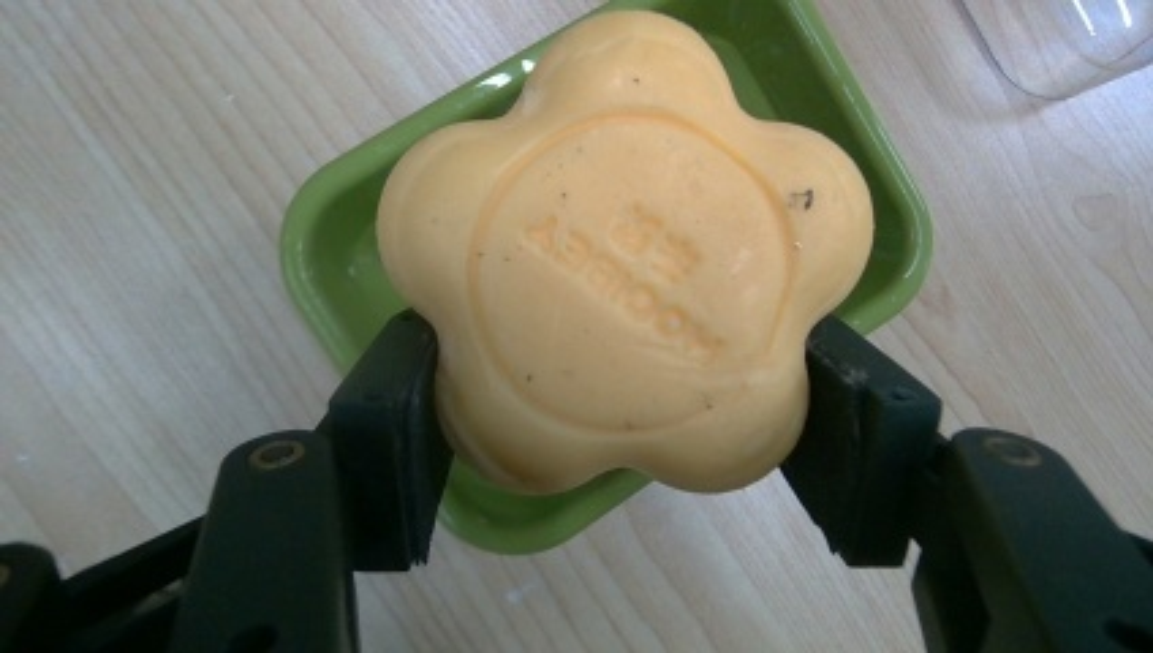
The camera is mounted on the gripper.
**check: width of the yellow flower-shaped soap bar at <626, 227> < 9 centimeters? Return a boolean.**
true

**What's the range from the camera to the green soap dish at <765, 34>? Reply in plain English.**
12.0 centimeters from the camera.

